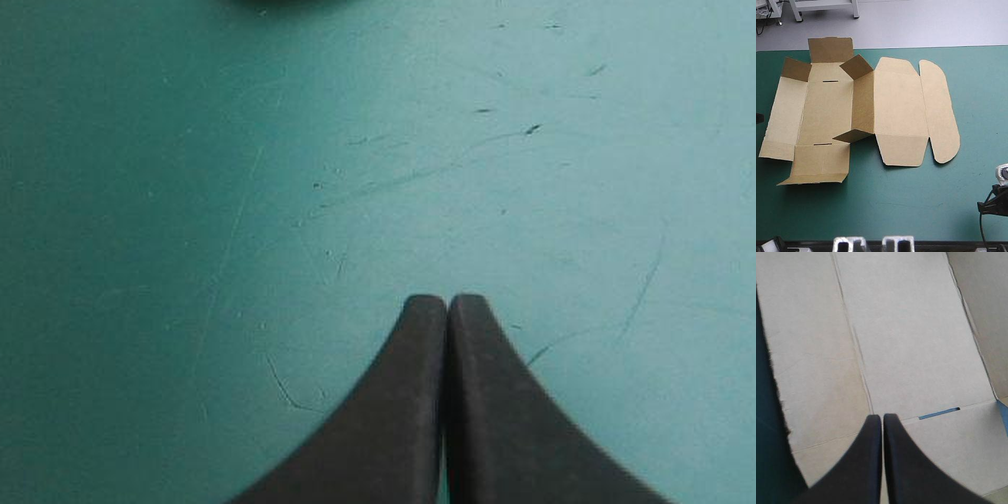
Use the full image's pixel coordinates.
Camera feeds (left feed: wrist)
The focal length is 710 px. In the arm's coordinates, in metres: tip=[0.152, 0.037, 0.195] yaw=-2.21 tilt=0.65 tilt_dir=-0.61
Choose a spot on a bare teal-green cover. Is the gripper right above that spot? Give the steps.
Bare teal-green cover: pixel (629, 134)
Where the gripper would land: (444, 357)
Gap right in the image ≈ 0.064 m
Gap up in the image ≈ 0.079 m
Image right, in the arm's axes = (cos(yaw), sin(yaw)) = (cos(-2.21), sin(-2.21)) = (-0.597, -0.803)
Image up, in the arm's axes = (-sin(yaw), cos(yaw)) = (0.803, -0.597)
Move = gap right * image right + gap up * image up = 0.064 * (-0.597, -0.803) + 0.079 * (0.803, -0.597) = (0.025, -0.099) m
Goal = tip + move = (0.152, 0.037) + (0.025, -0.099) = (0.177, -0.062) m
Distance to move = sqrt(0.025^2 + (-0.099)^2) = 0.102 m
Lined up (within 0.02 m)? 0.102 >= 0.02, so no
